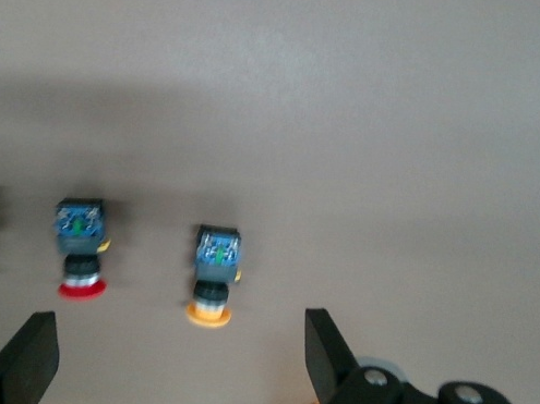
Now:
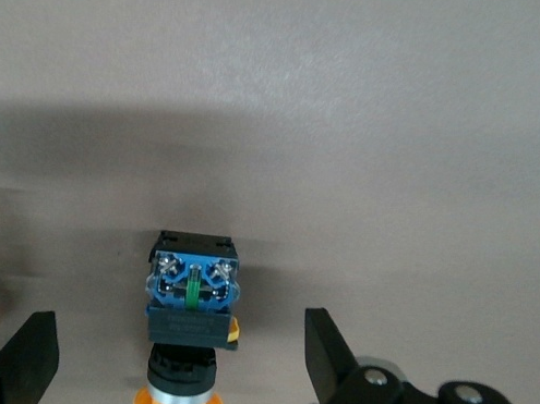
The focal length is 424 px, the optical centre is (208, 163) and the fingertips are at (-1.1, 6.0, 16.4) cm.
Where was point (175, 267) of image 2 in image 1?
[210, 243]
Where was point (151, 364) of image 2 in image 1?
[195, 289]
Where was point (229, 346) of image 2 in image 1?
[236, 283]
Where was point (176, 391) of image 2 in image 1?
[208, 303]
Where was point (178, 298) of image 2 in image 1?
[212, 259]
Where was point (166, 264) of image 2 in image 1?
[206, 241]
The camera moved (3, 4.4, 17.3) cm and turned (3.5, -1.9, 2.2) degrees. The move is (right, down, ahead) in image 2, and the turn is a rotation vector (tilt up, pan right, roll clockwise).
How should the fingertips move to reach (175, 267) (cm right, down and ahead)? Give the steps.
Same point in image 1: (210, 243)
Lens distortion: small
Corrected for the turn = (210, 243) rotated by (-3.5, 1.9, -2.2) degrees = (228, 270)
Disparity in x = 228 − 175 = 53 px
Pixels from centre = 228 − 208 = 20 px
Depth = (focal length × move right − pixels from centre × move ahead) ÷ disparity = (424 × 3 − 20 × 17.3) ÷ 53 = (1272 − 346) ÷ 53 = 926 ÷ 53 = 17.5 cm
Right of the camera = (x − centre x) × depth ÷ focal length = (175 − 208) × 17.5 ÷ 424 = -1.4 cm
Down from the camera = (y − centre y) × depth ÷ focal length = (267 − 163) × 17.5 ÷ 424 = 4.3 cm
Offset = (right, down, depth) − fingertips = (-1.4, 4.3, 17.5) − (-1.1, 6.0, 16.4) = (-0.3, -1.7, 1.1) cm
Would closing now pinch that exact spot? maybe
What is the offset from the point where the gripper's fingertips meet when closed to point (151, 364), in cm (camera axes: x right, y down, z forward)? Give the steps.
Same point in image 1: (195, 289)
Lens distortion: small
Corrected for the turn = (195, 289) rotated by (-3.5, 1.9, -2.2) degrees = (214, 318)
Disparity in x = 214 − 151 = 63 px
Pixels from centre = 214 − 208 = 6 px
Depth = (focal length × move right − pixels from centre × move ahead) ÷ disparity = (424 × 3 − 6 × 17.3) ÷ 63 = (1272 − 103.8) ÷ 63 = 1168.2 ÷ 63 = 18.5 cm
Right of the camera = (x − centre x) × depth ÷ focal length = (151 − 208) × 18.5 ÷ 424 = -2.5 cm
Down from the camera = (y − centre y) × depth ÷ focal length = (364 − 163) × 18.5 ÷ 424 = 8.8 cm
Offset = (right, down, depth) − fingertips = (-2.5, 8.8, 18.5) − (-1.1, 6.0, 16.4) = (-1.4, 2.8, 2.1) cm
Would closing now pinch that exact spot? no
